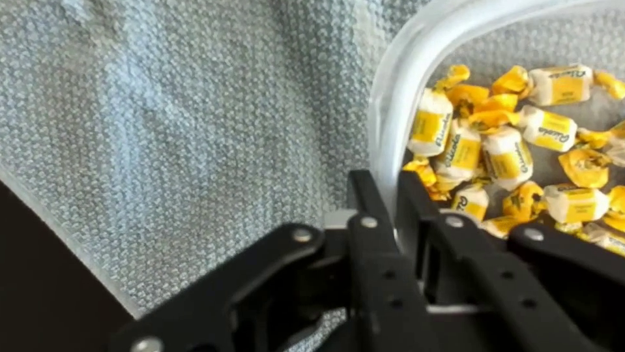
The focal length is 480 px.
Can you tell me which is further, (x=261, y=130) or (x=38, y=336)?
(x=38, y=336)

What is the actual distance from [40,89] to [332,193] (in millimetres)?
140

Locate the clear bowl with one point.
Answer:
(403, 62)

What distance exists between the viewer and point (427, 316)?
0.286 ft

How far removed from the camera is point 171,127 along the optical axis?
0.705 ft

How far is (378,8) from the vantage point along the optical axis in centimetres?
19.9

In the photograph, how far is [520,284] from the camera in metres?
0.10

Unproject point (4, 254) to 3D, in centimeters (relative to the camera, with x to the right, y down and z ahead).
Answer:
(-15.5, 4.0, 23.9)

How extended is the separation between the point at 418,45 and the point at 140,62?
12.0 cm

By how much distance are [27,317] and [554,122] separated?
0.27 metres

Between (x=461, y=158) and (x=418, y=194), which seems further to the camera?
(x=461, y=158)

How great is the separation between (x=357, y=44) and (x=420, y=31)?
1.92 inches

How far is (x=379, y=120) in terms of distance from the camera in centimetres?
16.4

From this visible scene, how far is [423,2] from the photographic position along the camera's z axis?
0.20m

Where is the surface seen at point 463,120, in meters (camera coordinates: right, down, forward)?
(0.062, -0.023, 0.199)

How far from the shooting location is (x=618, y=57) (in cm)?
20.5

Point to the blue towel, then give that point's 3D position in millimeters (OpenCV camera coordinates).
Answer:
[208,88], at (-46, -39, 210)

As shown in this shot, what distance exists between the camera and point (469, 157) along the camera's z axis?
0.655 feet

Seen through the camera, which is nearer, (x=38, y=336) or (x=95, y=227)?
(x=95, y=227)
